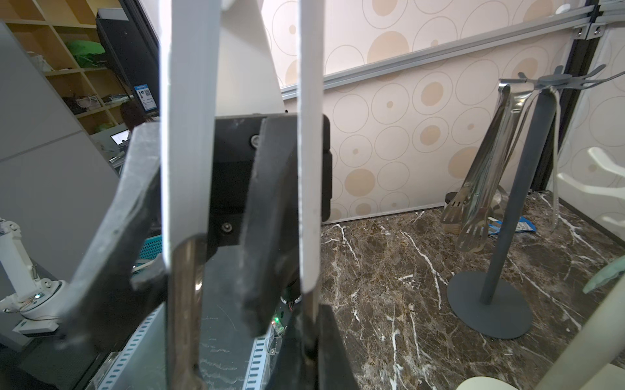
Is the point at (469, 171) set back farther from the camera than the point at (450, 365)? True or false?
false
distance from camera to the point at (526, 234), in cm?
55.8 cm
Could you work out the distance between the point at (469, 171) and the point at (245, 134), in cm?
36.5 cm
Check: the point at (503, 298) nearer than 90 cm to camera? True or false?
true
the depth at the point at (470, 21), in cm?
51.4 cm
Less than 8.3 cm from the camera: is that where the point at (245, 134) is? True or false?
false
